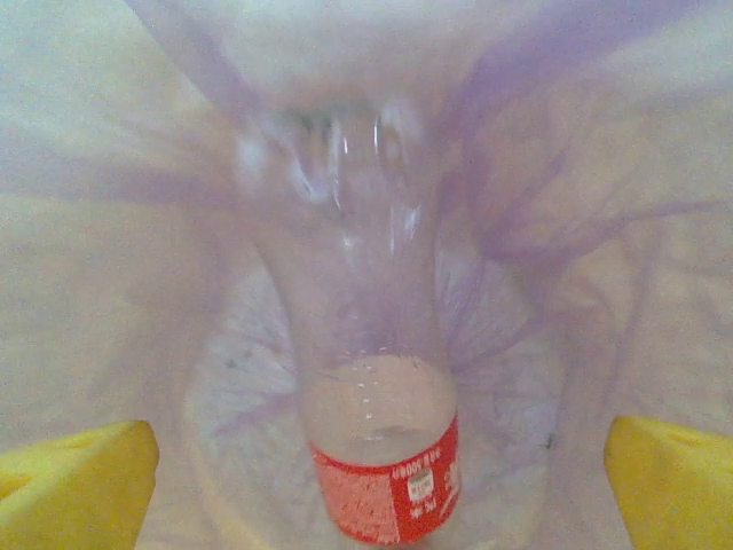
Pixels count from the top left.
the translucent pink bag liner seen at (573, 287) axial distance ahead of gripper = 16.6 centimetres
the translucent pink bag liner seen at (573, 287) left/right of gripper = right
